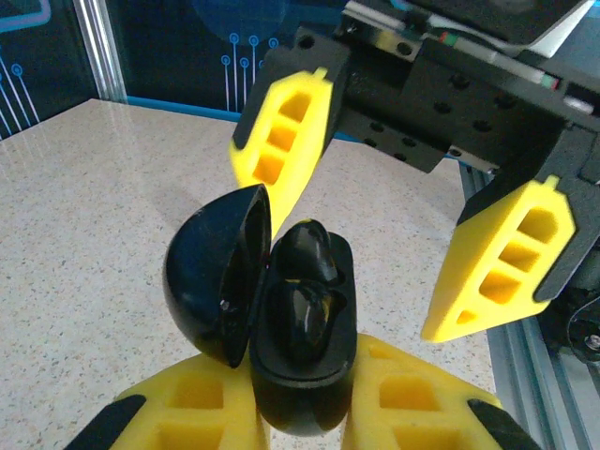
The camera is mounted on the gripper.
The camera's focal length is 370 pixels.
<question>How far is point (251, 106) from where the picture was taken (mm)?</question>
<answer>127 millimetres</answer>
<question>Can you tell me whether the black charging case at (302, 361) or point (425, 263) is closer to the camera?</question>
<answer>the black charging case at (302, 361)</answer>
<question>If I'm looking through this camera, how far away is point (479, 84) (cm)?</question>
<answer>11.8 centimetres</answer>
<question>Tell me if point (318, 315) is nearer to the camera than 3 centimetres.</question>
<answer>no</answer>
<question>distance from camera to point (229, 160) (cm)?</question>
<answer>55.4 centimetres</answer>
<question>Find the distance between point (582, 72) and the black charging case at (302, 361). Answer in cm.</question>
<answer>13.3 centimetres</answer>
